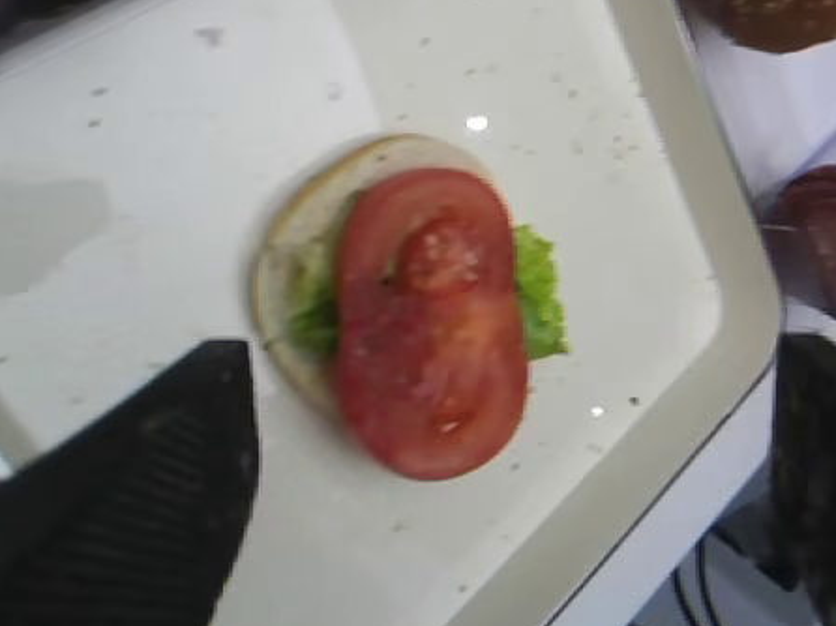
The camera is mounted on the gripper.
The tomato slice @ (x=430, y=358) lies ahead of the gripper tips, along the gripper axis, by 12.1 cm.
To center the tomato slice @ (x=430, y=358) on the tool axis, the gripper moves 2.2 cm to the left and 6.9 cm down.
